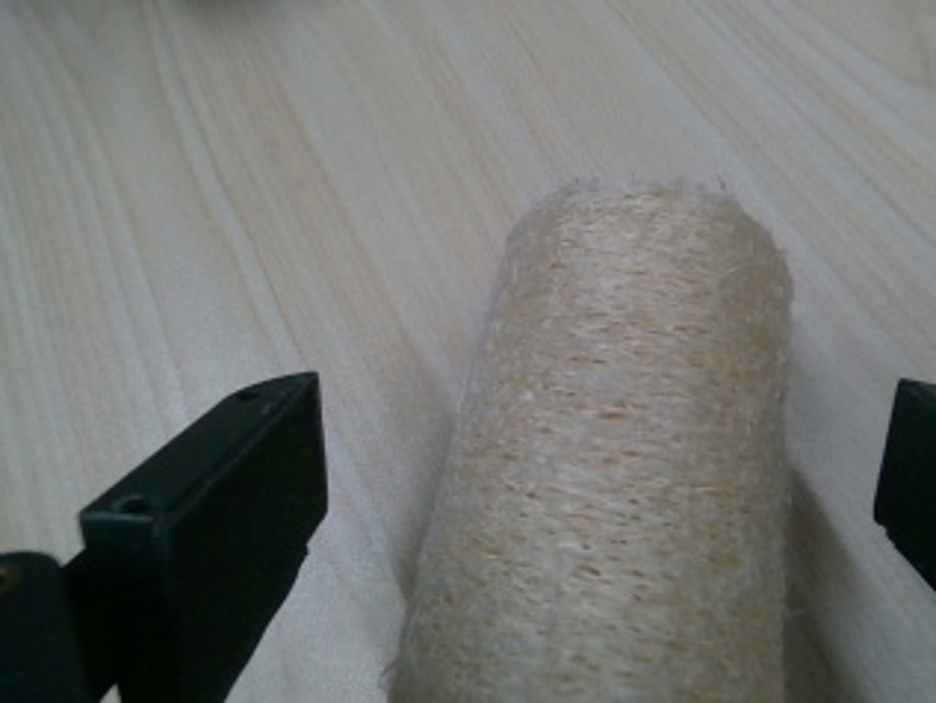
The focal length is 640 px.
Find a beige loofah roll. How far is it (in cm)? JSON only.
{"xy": [594, 601], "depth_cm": 6.5}
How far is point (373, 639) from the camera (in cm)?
11.1
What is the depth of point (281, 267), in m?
0.140
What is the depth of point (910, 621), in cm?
10.5
